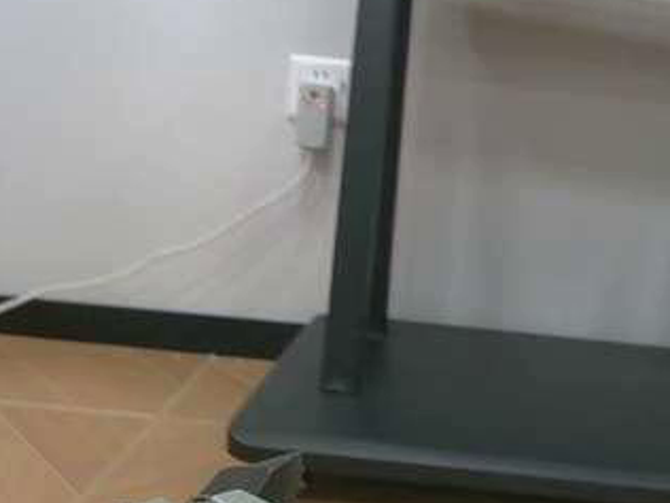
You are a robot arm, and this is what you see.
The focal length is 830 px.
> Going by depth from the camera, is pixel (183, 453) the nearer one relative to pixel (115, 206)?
Yes
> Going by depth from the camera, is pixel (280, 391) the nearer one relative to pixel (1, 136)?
Yes
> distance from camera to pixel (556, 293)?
About 45.6 inches
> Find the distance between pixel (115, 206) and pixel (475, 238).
About 20.1 inches
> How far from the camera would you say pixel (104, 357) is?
About 47.8 inches
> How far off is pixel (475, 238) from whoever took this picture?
About 45.7 inches
